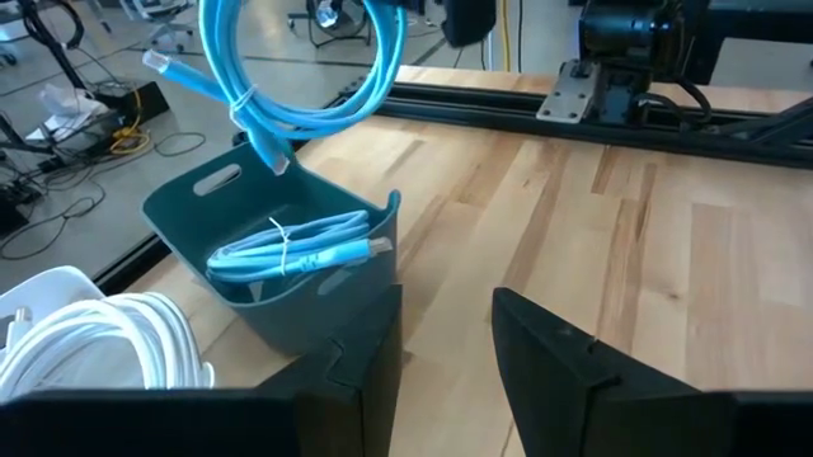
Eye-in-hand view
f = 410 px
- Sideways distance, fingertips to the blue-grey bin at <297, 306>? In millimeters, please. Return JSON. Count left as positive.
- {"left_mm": 81}
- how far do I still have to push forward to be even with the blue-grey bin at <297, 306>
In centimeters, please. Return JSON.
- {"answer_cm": 12.9}
